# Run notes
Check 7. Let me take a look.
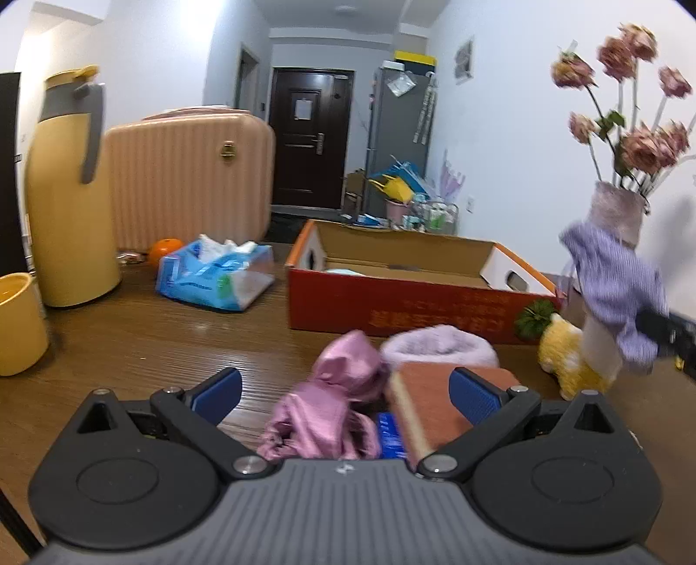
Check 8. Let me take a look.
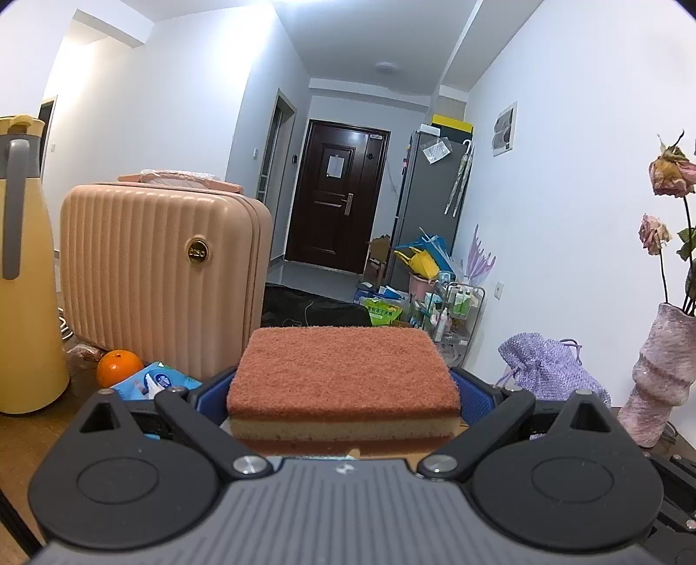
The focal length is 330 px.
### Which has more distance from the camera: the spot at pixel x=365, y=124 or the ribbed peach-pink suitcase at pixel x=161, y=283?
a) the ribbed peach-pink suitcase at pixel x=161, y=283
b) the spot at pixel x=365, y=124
b

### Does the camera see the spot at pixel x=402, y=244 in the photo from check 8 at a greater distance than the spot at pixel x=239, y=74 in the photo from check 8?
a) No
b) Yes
b

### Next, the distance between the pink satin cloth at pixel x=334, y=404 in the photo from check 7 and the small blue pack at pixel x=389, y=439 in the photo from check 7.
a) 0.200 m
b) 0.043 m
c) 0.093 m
b

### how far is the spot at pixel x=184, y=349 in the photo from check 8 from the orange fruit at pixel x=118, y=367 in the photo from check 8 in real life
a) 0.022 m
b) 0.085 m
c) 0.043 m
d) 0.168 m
b

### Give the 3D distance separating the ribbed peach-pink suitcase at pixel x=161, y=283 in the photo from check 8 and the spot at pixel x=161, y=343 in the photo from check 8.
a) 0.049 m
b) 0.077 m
b

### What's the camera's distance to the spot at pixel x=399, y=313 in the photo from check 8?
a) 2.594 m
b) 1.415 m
a

